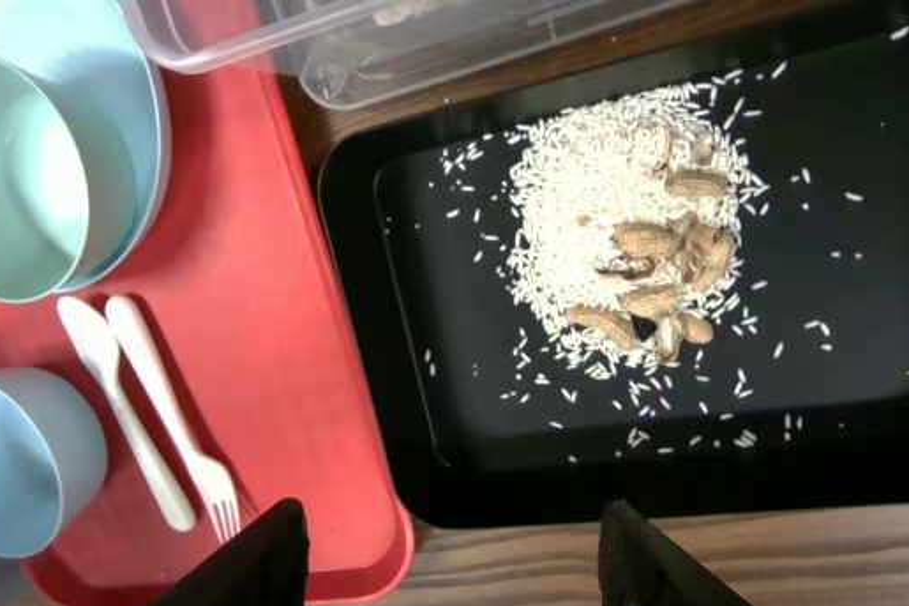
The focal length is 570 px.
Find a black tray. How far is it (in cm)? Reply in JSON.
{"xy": [906, 439], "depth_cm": 24.6}
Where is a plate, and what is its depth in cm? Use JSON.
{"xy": [62, 37], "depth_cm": 29.6}
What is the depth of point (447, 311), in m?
0.285
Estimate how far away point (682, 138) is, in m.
0.239
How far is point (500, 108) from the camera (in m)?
0.247
